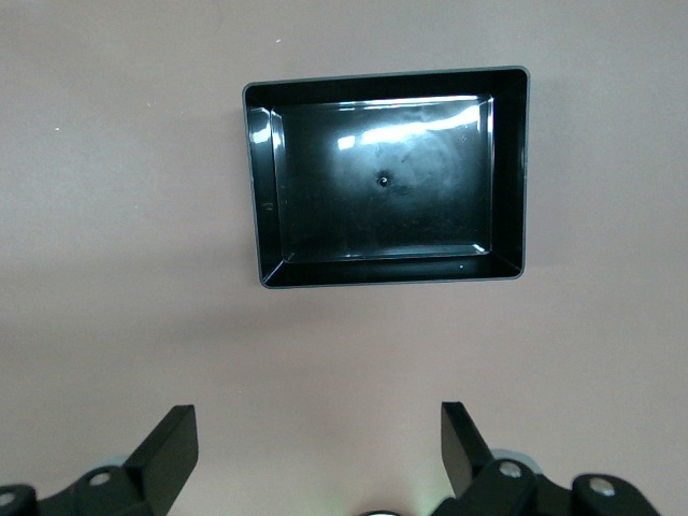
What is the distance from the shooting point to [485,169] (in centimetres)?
57.2

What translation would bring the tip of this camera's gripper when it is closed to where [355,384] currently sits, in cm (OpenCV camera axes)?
(2.4, 13.4, 48.3)

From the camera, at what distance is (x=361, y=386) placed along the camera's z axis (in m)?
0.647

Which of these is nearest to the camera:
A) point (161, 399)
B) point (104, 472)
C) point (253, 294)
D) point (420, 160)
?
point (104, 472)

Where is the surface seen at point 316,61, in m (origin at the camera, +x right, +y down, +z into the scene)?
(-0.040, -0.263, 0.551)

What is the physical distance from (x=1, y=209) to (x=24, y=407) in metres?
0.328

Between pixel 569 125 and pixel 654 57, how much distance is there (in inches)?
5.01

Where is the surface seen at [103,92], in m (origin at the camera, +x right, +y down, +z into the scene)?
(-0.335, -0.230, 0.569)

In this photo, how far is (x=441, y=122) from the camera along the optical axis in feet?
1.840

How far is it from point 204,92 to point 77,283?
0.347 meters

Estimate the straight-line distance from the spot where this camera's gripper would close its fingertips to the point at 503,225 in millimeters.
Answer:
460

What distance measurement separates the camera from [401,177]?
57.9cm

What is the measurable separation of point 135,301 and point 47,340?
0.541 feet

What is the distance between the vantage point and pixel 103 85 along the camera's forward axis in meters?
0.566

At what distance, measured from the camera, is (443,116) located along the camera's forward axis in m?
0.559

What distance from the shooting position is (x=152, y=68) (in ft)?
1.836

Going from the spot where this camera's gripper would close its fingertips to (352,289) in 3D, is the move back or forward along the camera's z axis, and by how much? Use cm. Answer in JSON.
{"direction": "forward", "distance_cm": 45.2}

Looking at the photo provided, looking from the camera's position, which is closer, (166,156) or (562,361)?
(166,156)

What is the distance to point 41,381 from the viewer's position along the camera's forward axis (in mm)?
667

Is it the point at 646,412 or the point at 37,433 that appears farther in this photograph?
the point at 37,433

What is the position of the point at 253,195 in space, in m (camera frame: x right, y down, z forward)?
(-0.116, -0.080, 0.516)

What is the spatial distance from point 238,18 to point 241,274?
1.140ft

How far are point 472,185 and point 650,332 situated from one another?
0.347 meters

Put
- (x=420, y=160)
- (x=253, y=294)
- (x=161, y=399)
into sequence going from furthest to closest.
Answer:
(x=161, y=399)
(x=253, y=294)
(x=420, y=160)

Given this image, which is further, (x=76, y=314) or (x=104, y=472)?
(x=76, y=314)

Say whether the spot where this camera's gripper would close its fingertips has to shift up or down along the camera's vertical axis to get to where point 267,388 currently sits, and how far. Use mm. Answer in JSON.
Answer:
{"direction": "down", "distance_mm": 143}

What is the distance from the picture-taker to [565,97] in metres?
0.546
